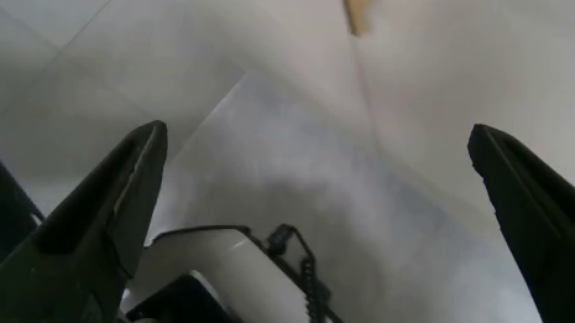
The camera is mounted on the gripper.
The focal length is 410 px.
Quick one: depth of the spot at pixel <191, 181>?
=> 0.953 meters
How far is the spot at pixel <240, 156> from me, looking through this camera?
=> 0.933 meters
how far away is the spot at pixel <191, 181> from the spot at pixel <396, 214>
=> 0.469 meters
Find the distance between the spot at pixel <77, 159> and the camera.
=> 0.804 meters
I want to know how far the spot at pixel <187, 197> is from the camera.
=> 0.943 meters
